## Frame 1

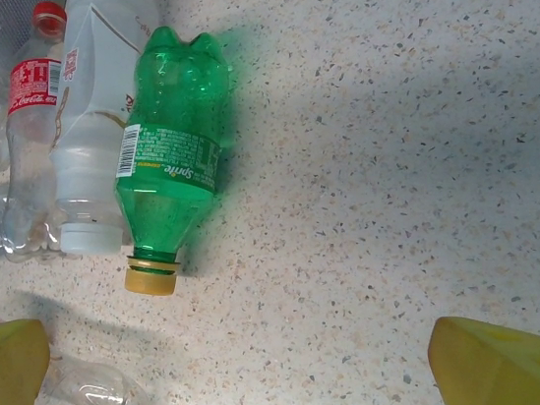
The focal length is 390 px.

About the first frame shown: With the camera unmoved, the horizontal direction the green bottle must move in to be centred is right.
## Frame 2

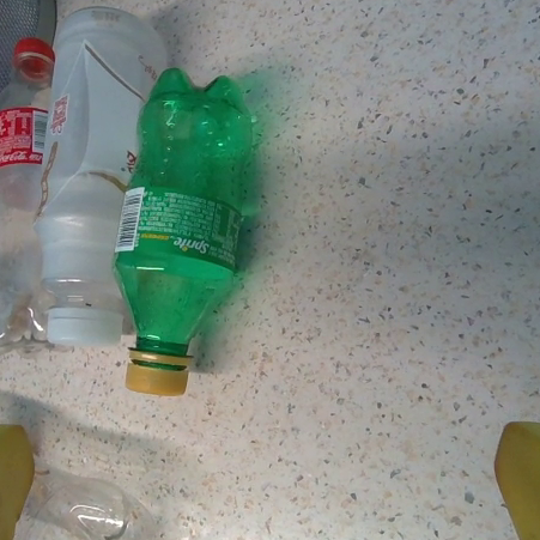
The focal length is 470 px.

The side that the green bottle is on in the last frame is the left.
